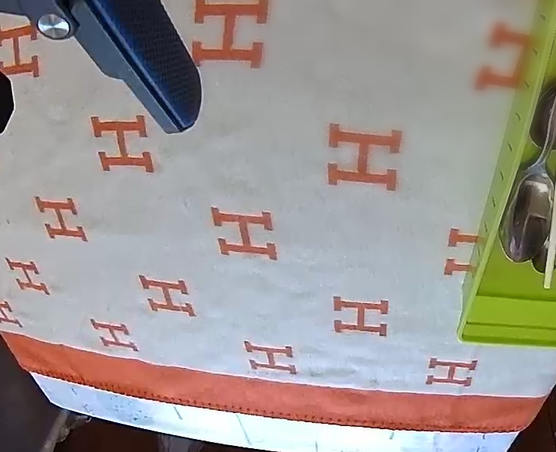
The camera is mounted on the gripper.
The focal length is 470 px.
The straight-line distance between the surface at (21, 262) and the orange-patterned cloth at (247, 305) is 25.2cm.
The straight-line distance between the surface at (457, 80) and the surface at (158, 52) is 21.0cm.
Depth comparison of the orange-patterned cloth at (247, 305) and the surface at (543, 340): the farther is the orange-patterned cloth at (247, 305).
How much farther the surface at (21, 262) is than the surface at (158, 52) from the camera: 34.4cm.
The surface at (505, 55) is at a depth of 23.8cm.
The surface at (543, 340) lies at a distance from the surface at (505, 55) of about 21.8cm.
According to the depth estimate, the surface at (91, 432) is 108.8cm from the camera.
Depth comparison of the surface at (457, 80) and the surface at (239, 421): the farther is the surface at (239, 421).
